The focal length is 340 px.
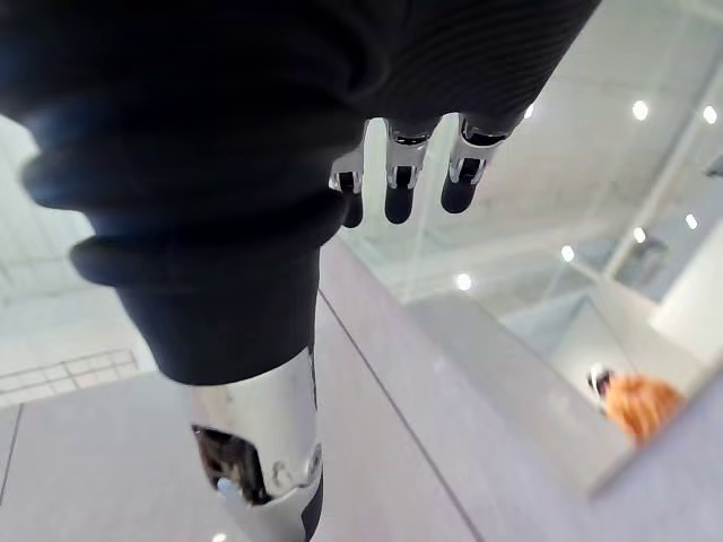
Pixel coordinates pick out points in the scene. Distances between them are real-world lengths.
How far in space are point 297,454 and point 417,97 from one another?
8.6cm

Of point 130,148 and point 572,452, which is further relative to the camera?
point 572,452

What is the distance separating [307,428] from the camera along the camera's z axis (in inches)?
3.33

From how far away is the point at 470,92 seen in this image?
0.241 feet

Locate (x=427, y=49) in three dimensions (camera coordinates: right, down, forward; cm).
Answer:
(1.4, -4.2, 6.1)

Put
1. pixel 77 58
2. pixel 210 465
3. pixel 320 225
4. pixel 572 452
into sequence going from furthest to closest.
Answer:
pixel 572 452
pixel 210 465
pixel 320 225
pixel 77 58

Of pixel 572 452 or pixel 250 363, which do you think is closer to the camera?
pixel 250 363

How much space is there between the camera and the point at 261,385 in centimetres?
7.2

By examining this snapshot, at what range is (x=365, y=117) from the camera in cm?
6.8

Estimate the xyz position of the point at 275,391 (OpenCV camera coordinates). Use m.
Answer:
(-0.017, 0.024, 0.074)

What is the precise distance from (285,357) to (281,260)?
0.02m

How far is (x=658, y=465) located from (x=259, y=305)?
31.4 centimetres

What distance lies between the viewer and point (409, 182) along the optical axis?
0.551ft

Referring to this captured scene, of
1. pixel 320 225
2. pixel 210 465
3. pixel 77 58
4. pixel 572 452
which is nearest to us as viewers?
pixel 77 58

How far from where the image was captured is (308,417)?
84 mm

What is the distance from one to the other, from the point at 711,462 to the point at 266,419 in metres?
0.30

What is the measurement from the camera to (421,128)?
0.11m

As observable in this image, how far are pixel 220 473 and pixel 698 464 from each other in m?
0.30

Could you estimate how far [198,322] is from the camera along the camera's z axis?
0.197ft

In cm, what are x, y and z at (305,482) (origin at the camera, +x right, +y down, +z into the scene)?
(-1.2, 5.1, 8.7)

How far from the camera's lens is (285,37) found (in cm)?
4.2

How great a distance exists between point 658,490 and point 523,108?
11.41 inches
